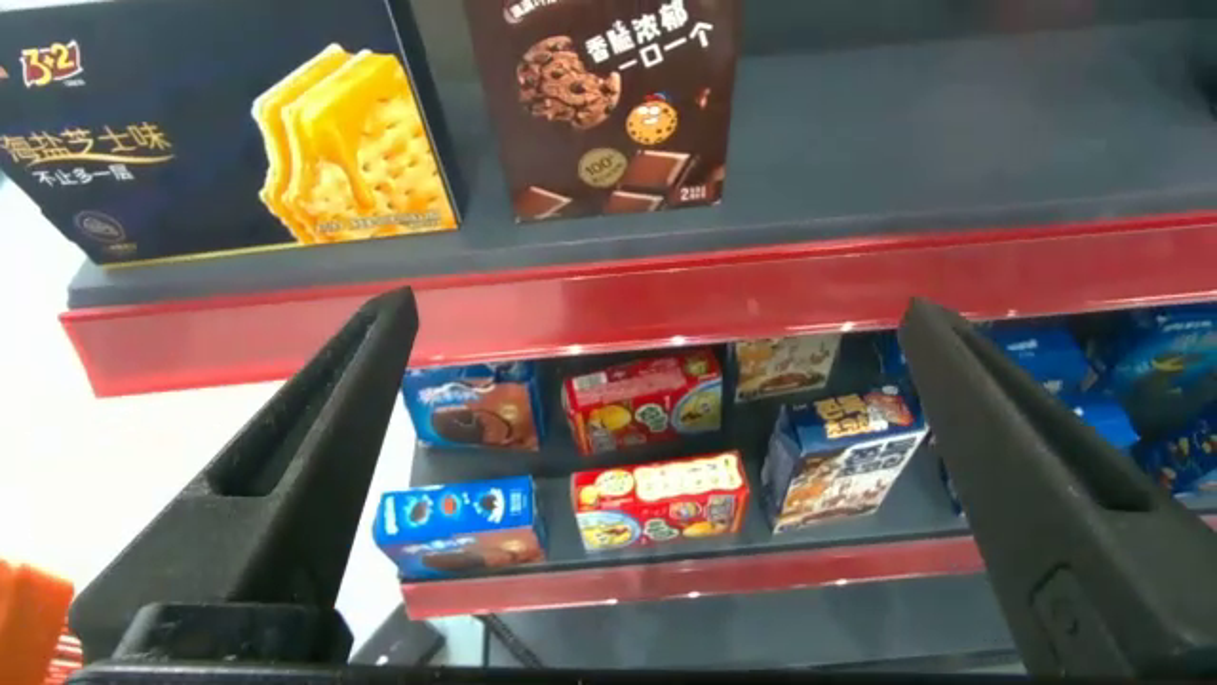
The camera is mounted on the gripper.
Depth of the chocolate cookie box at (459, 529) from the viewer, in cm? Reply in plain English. In this image, the depth of the chocolate cookie box at (459, 529) is roughly 49.6 centimeters.
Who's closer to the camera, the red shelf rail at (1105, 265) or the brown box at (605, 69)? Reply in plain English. Of the red shelf rail at (1105, 265) and the brown box at (605, 69), the one in front from the camera's view is the brown box.
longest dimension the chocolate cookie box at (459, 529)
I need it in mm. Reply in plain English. The physical length of the chocolate cookie box at (459, 529) comes to roughly 131 millimeters.
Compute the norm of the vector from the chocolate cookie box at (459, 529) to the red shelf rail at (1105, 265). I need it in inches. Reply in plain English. The real-world distance between the chocolate cookie box at (459, 529) and the red shelf rail at (1105, 265) is approximately 17.4 inches.
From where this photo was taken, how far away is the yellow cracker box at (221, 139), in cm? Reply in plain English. The estimated depth of the yellow cracker box at (221, 139) from the camera is 23.2 centimeters.
